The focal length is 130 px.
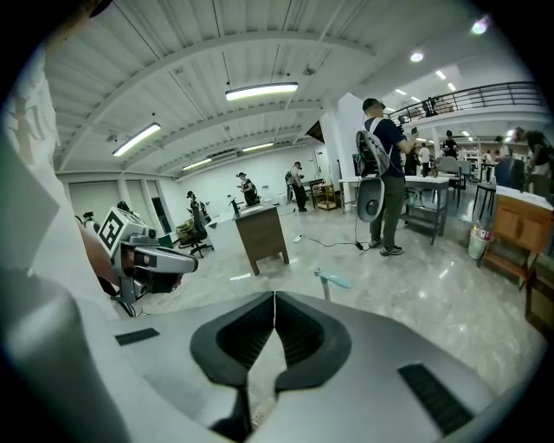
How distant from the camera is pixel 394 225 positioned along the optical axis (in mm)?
1085

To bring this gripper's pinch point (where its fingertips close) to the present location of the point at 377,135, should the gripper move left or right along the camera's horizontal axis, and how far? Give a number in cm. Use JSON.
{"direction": "right", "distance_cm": 89.2}

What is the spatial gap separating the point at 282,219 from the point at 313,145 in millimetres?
3432

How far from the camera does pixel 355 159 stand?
2.70 metres

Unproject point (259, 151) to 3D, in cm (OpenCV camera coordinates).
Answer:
(-64.2, -273.1, 440.4)

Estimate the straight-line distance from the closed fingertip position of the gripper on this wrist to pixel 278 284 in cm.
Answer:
133.1

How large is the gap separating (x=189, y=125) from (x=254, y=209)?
2.80 metres

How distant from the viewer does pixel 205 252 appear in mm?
2613

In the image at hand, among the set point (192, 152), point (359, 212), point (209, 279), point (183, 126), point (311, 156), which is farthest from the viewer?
point (311, 156)

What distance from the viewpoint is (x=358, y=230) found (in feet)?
6.32

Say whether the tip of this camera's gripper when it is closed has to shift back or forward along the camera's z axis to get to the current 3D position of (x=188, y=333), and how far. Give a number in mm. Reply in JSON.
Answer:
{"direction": "back", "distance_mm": 58}

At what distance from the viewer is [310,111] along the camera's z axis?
295.8 cm

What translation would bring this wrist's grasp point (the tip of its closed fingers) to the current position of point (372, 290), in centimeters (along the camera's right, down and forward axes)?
(82.2, 49.3, 79.3)

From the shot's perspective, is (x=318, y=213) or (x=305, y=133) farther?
(x=305, y=133)

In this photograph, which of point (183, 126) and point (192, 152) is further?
point (192, 152)

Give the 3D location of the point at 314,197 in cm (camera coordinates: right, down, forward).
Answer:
(119.7, -89.7, 399.0)

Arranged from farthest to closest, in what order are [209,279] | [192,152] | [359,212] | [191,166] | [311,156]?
[311,156] > [191,166] > [192,152] > [209,279] > [359,212]

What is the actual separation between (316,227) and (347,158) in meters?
1.80

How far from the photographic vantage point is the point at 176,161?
3654mm

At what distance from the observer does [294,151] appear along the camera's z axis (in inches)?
180.60

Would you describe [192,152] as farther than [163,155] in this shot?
Yes

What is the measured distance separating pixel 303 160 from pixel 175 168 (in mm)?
4808

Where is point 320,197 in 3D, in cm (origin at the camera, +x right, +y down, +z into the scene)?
(139.5, -90.2, 398.2)

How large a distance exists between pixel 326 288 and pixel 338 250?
1.37 metres

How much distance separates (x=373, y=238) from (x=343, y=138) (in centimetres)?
241.4

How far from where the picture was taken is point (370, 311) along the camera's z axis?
742 mm

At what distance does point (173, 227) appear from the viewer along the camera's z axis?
428.0 centimetres
